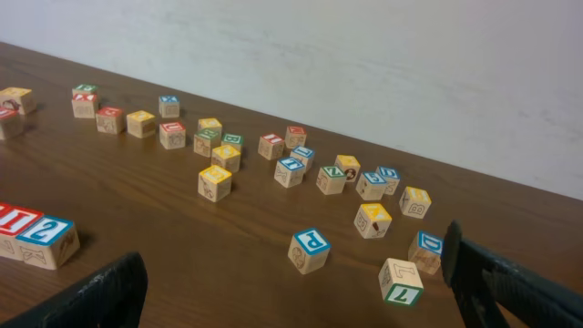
(1) What is the depth gap between the gripper fingertips and the blue-faced cube at (371, 185), along the approach direction only? Roughly is fine.
Solution: Around 29 centimeters to go.
(2) how far left or right do the fingers have to go to be in line with the blue-faced cube at (371, 185)
Roughly is fine.
Solution: 11 centimeters right or so.
(3) Robot, how far are your fingertips from the block at (308, 251)? Roughly is fine.
Solution: Around 20 centimeters to the block at (308, 251).
